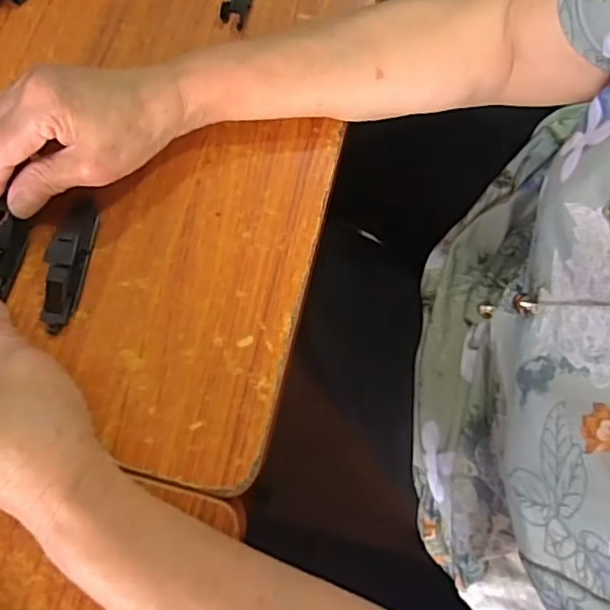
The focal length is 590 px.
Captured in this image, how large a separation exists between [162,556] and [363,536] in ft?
2.220

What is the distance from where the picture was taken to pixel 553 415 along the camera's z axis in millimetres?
281

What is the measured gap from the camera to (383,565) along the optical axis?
897mm

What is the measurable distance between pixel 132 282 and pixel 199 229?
0.052 metres

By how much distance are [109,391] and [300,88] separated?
8.33 inches

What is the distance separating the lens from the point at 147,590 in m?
0.298

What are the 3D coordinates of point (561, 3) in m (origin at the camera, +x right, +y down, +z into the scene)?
(0.136, -0.161, 0.286)

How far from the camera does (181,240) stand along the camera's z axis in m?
0.366

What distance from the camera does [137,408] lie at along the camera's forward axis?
0.355 metres

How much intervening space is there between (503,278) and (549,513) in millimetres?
175

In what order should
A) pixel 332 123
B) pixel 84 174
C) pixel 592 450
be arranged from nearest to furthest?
1. pixel 592 450
2. pixel 84 174
3. pixel 332 123

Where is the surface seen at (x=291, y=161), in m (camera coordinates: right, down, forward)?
(-0.009, -0.097, 0.375)

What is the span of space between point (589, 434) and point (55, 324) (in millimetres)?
285

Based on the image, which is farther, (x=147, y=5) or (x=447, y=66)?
(x=147, y=5)

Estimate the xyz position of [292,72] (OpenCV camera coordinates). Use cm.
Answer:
(-0.8, -14.3, 33.6)

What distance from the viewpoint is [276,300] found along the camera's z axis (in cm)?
36.0

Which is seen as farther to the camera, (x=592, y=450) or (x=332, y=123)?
(x=332, y=123)

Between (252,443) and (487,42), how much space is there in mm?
270

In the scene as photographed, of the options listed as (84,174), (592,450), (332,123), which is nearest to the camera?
(592,450)

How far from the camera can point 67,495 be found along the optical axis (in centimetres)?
29.8

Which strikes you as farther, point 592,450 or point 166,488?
point 166,488

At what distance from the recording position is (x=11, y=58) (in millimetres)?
394

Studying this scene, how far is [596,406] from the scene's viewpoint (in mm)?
262
